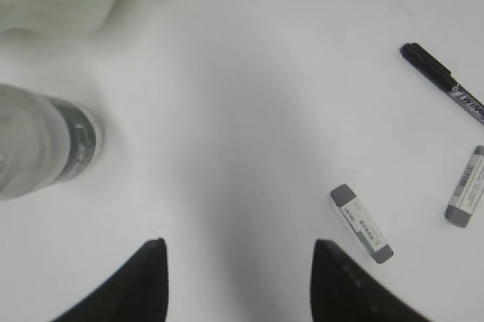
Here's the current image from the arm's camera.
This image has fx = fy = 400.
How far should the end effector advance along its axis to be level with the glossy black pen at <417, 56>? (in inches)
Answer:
around 8.1 inches
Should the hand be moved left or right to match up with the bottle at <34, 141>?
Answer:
left
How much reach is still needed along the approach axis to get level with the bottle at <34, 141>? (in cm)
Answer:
around 7.0 centimeters
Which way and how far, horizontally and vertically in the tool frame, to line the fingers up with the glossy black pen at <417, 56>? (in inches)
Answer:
5.3 inches to the right / 1.5 inches up
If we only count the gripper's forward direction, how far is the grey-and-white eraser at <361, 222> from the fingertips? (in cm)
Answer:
around 17.6 centimeters
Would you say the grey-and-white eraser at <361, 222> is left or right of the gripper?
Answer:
right
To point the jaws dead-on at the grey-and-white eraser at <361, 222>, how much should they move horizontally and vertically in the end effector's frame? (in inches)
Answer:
3.9 inches to the right / 3.3 inches down
